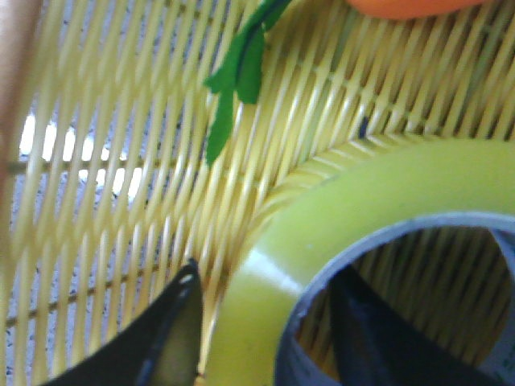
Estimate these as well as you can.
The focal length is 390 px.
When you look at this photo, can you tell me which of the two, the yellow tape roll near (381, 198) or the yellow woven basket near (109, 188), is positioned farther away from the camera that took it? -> yellow woven basket
